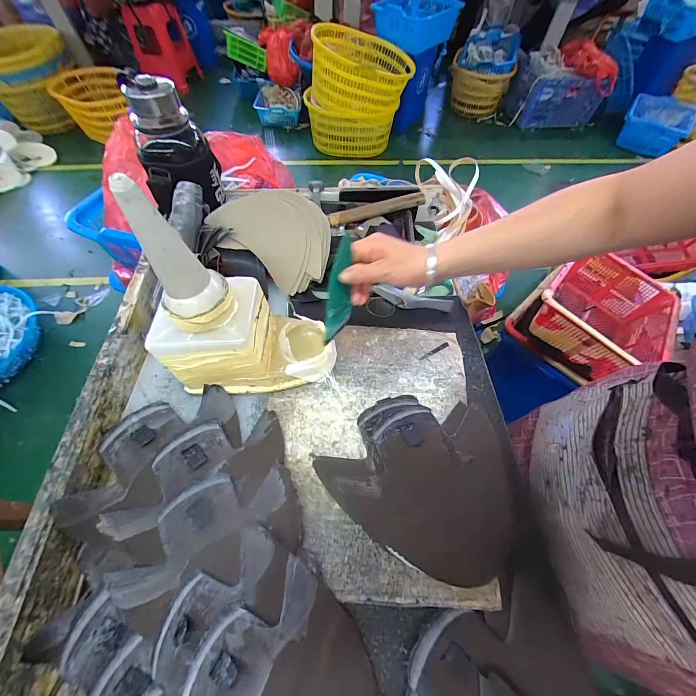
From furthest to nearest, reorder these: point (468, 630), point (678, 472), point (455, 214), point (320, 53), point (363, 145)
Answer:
point (363, 145), point (320, 53), point (455, 214), point (468, 630), point (678, 472)

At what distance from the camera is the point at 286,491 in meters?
0.348

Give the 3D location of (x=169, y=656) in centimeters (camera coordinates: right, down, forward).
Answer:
(-16.9, 29.2, 29.4)

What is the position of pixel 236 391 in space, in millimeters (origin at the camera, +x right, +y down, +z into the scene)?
(-153, 59, 426)

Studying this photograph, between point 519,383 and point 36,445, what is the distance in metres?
1.905

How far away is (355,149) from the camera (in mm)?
2337

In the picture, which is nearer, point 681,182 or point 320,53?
point 681,182

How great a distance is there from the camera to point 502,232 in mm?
345

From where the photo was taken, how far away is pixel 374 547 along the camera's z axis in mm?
340

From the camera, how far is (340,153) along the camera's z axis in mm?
2323

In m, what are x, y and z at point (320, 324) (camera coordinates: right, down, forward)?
(-0.038, -0.033, 0.439)

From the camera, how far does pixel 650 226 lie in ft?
1.017

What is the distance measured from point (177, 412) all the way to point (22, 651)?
245 mm

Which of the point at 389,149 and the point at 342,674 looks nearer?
the point at 342,674

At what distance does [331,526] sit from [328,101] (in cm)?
237.7

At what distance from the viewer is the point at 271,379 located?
1.344 ft

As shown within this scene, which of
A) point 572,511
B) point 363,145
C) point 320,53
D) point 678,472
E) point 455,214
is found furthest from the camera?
point 363,145

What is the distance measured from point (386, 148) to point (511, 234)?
2562mm

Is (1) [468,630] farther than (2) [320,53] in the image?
No

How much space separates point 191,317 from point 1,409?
1603 millimetres

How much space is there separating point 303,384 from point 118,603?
0.982 feet

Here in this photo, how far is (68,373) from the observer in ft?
4.631

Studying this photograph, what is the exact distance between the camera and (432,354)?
47.3cm
